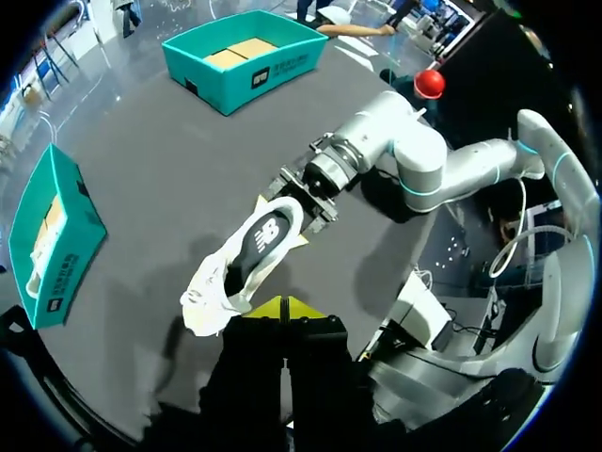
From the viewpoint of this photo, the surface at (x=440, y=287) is one hundred thirty-seven centimetres away.
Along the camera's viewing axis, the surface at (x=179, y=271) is thirty-four centimetres out.
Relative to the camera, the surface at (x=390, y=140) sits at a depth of thirty-one centimetres.
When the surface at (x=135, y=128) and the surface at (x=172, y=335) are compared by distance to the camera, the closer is the surface at (x=172, y=335).
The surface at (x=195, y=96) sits forty-one centimetres from the camera.
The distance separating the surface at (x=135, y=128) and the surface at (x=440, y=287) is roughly two hundred nineteen centimetres.
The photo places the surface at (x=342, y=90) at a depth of fifty-two centimetres.
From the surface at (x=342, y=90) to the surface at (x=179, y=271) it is sixty-seven centimetres.
